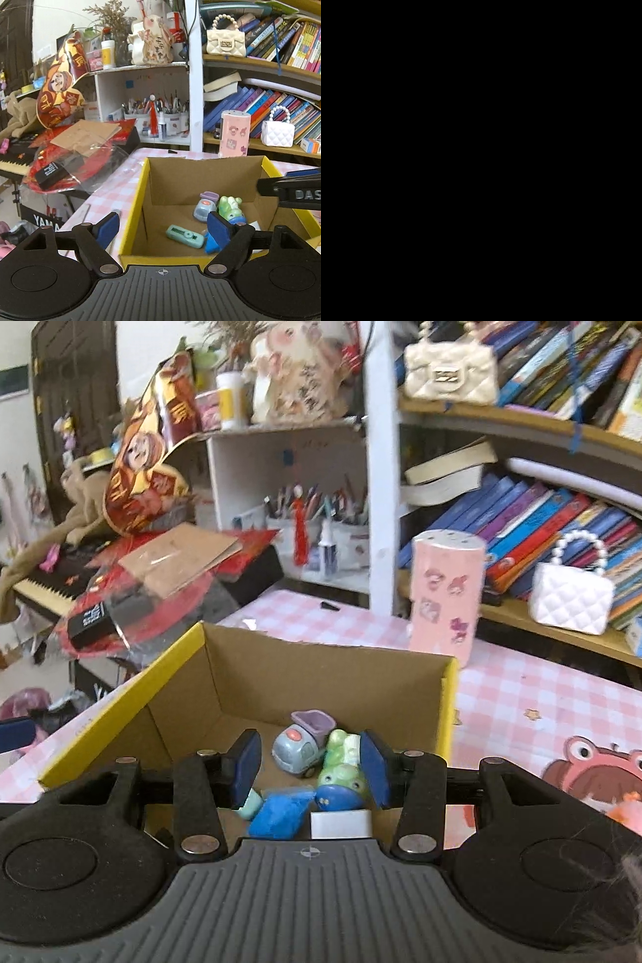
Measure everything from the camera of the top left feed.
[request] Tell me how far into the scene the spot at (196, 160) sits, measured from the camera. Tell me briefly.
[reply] Maybe 333 millimeters.
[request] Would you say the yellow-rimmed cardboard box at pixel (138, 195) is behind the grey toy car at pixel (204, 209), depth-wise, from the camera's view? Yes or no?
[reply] No.
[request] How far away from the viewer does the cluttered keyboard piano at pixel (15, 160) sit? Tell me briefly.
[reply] Close to 625 millimeters.
